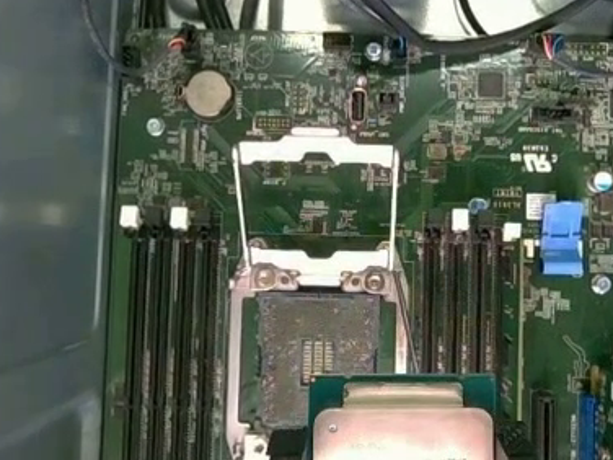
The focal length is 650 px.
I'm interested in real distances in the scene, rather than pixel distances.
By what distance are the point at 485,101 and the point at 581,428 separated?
0.144m

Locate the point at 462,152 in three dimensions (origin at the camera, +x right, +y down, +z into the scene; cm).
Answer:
(6.8, -3.4, 27.5)

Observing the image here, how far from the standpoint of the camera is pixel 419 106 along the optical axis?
27.7 centimetres

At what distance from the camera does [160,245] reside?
0.282 metres

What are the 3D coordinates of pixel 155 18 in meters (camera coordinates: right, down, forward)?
(-0.069, -0.098, 0.301)

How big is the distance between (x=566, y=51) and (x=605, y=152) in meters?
0.048

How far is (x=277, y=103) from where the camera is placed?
28.3 cm

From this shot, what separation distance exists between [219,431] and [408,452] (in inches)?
5.98

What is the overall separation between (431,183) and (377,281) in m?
0.048

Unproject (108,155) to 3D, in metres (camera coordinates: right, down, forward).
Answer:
(-0.084, -0.032, 0.284)

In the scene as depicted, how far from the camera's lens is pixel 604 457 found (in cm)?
24.7

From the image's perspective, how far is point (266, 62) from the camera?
28.3 cm

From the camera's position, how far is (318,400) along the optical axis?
15.4 centimetres

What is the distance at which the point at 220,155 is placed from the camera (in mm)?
284

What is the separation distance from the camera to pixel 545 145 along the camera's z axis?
0.272 m

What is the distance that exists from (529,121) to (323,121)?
0.294 ft

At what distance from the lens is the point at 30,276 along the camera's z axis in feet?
0.742

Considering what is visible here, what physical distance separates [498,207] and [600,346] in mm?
73
